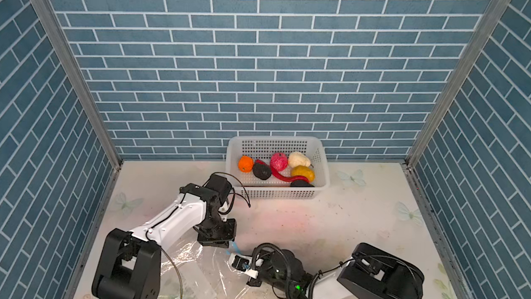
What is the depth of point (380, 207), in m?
1.117
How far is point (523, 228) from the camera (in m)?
0.756
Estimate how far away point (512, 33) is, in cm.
79.6
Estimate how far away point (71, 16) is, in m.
0.850
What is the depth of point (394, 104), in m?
1.069
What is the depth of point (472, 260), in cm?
93.8
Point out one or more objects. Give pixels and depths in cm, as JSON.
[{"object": "orange toy fruit", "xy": [245, 164], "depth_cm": 116.0}, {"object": "white plastic mesh basket", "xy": [245, 185], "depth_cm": 116.3}, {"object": "pink toy fruit", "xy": [279, 161], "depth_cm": 115.8}, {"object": "clear zip top bag", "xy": [201, 282], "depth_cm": 91.0}, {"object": "cream toy food", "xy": [296, 158], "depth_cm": 116.3}, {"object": "red toy chili pepper", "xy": [287, 179], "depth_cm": 114.9}]
